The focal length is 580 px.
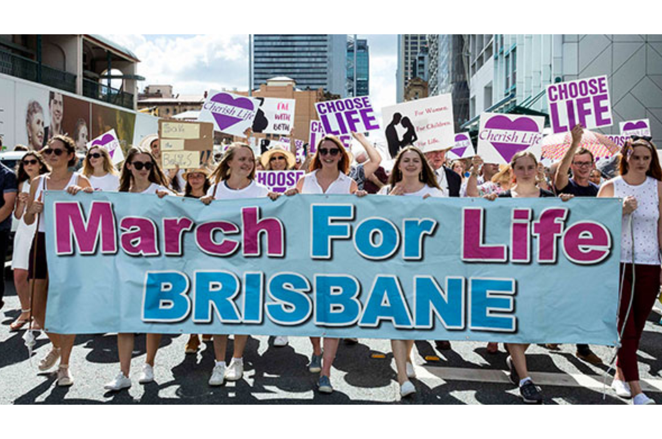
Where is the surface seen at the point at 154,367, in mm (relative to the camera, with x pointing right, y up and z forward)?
(-1536, -1289, 5066)

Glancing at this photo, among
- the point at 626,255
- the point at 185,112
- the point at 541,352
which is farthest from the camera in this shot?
the point at 185,112

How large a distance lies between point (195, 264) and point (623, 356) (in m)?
3.33

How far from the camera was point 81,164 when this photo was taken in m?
10.6

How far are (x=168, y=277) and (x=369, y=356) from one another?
2041mm

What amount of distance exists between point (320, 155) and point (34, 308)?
8.85ft

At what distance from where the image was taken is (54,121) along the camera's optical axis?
83.8 feet

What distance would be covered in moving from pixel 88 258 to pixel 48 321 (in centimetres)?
57

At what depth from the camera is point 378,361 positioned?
535 cm

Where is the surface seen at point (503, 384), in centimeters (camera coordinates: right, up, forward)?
(138, -133, 468)

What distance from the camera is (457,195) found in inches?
247

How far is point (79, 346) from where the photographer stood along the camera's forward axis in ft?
18.9

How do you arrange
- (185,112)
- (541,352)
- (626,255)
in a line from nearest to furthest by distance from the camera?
1. (626,255)
2. (541,352)
3. (185,112)

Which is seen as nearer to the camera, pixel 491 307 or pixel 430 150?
pixel 491 307

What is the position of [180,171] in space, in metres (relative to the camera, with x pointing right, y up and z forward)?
(-1.98, 0.64, 7.68)

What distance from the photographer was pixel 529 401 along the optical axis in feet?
13.9

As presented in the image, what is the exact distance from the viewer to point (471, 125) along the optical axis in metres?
38.5

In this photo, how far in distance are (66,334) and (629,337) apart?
14.1 feet

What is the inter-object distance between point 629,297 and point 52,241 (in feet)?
14.7

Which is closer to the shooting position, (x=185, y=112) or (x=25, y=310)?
(x=25, y=310)

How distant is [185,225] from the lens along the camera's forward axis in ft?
15.4

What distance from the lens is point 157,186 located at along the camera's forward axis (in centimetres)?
491

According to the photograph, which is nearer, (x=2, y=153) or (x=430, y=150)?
(x=430, y=150)
